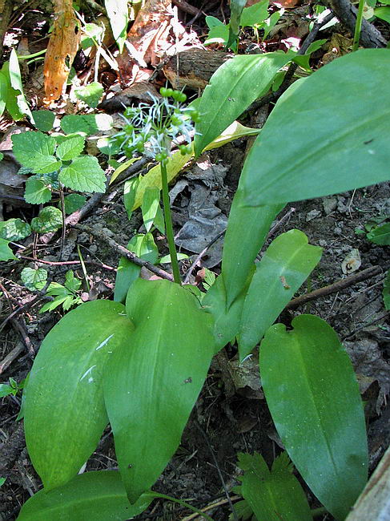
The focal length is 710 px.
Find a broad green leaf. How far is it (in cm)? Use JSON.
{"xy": [156, 378], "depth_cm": 44.2}
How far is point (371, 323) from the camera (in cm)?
57.5
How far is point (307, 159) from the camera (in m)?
0.373
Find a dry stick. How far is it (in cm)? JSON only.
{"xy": [125, 252], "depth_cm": 60.9}
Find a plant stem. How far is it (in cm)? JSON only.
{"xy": [170, 224], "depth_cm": 50.6}
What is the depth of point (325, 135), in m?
0.383
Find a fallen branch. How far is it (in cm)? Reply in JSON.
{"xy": [335, 287], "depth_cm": 54.4}
